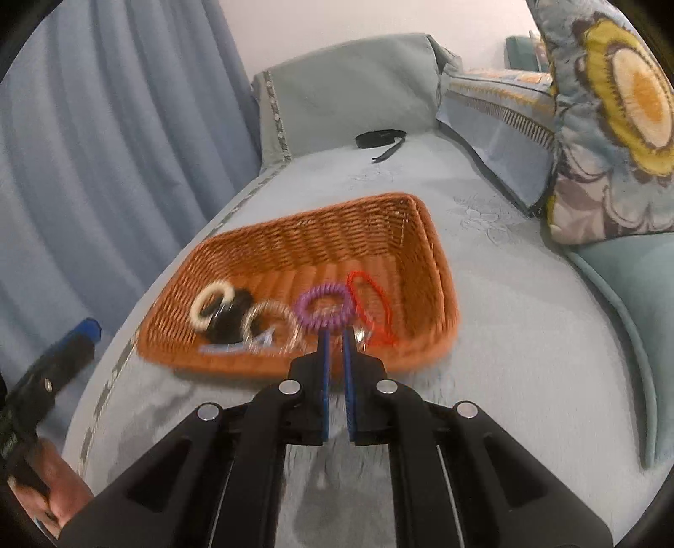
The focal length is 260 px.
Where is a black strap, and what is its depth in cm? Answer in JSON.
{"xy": [380, 138], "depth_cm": 81.1}
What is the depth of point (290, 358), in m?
0.150
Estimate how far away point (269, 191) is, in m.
0.672
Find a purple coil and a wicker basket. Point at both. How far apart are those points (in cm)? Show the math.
Purple coil: at (338, 320), depth ~ 20.6 cm
Wicker basket: at (387, 236), depth ~ 27.8 cm
Offset across the image ~ 9.5 cm
Depth offset = 27.8 - 20.6 = 7.2 cm
Total distance = sqrt(offset across the image**2 + depth offset**2) = sqrt(9.5**2 + 7.2**2) = 11.9 cm
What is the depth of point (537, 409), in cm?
12.6
